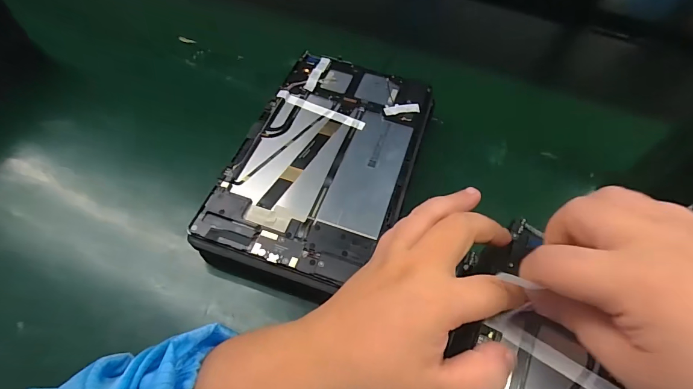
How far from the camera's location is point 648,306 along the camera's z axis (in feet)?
0.443

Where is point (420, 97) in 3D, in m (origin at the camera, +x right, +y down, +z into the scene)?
(0.075, -0.099, 0.367)

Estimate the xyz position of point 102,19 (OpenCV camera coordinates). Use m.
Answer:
(-0.383, -0.275, 0.568)

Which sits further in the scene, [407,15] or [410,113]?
[407,15]

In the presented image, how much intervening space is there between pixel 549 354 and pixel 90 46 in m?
0.664

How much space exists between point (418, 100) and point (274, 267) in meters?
0.219

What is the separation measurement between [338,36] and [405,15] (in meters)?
0.119

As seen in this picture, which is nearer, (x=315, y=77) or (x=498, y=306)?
(x=498, y=306)

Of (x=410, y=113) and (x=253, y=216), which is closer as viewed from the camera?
(x=253, y=216)

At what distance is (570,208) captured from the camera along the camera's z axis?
178mm

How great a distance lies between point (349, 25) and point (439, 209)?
0.419 metres

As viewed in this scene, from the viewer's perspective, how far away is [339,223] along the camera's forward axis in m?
0.288

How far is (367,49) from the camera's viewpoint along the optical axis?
0.486 metres

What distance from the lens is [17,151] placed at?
1.367 ft

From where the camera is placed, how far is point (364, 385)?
174mm

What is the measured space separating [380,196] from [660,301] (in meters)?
0.196

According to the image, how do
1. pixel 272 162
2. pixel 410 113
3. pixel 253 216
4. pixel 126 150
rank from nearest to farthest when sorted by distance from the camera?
pixel 253 216, pixel 272 162, pixel 410 113, pixel 126 150

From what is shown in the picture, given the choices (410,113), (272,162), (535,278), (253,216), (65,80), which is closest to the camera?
(535,278)

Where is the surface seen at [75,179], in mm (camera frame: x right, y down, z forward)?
(-306, -17, 407)

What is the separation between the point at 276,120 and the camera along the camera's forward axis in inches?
13.68

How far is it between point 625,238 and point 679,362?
4.8cm

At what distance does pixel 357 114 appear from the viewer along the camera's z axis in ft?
1.166

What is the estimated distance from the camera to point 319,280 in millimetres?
264
